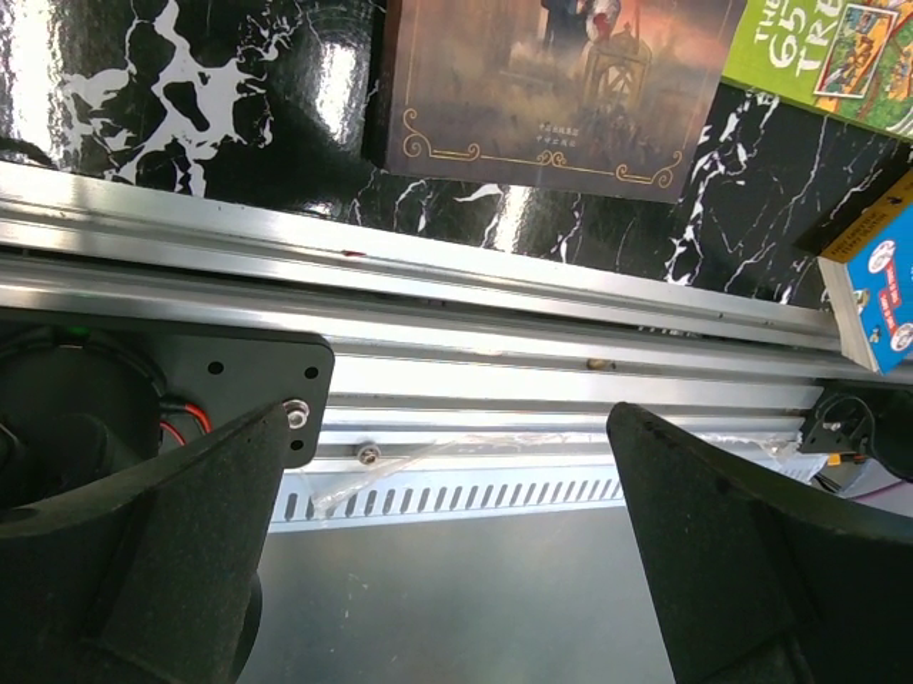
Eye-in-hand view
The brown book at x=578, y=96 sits 6 inches from the gripper's fingertips.
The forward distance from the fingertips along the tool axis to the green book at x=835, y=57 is 8 inches.
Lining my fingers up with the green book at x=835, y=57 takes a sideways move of 7 inches right.
